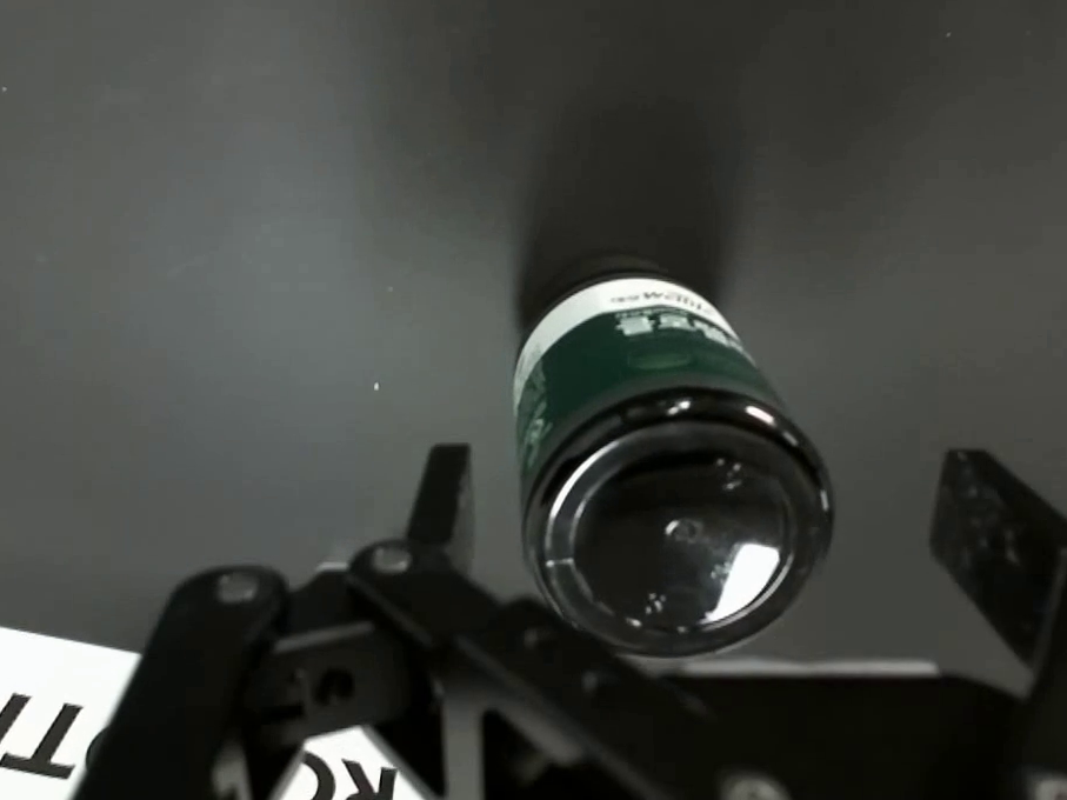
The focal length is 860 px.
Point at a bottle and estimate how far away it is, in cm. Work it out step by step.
Location: (677, 490)
Opposite edges: (524, 547), (766, 381)
Size in the image = √((766 - 524)² + (547 - 381)²) = 293 px
Real size ≈ 6.0 cm
Depth = focal length × real size / size in the image = 860 × 6.0 / 293 = 17.6 cm
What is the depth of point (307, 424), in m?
0.283
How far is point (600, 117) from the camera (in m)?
0.250
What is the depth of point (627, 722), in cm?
7.9
